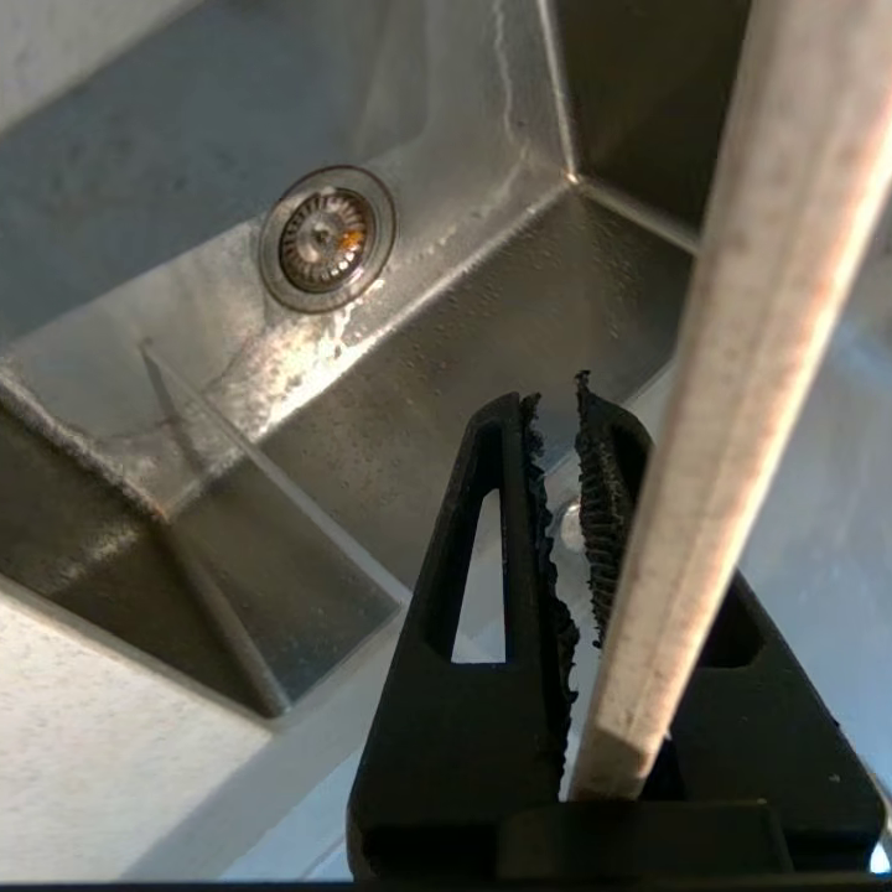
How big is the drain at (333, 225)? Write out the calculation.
True span ≈ 11.5 cm
Opposite edges: (292, 308), (361, 170)
Span in pixels = √((361 − 292)² + (308 − 170)²) = 154 px
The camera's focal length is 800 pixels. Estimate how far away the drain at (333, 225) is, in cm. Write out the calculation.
Distance from the camera = focal length × true span ÷ span in pixels = 800 × 11.5 ÷ 154 = 59.7 cm
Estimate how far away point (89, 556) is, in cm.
46.0
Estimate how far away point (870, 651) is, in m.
0.575
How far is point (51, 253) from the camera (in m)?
0.472
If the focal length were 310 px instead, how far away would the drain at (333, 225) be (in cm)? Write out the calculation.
Distance from the camera = focal length × true span ÷ span in pixels = 310 × 11.5 ÷ 154 = 23.1 cm
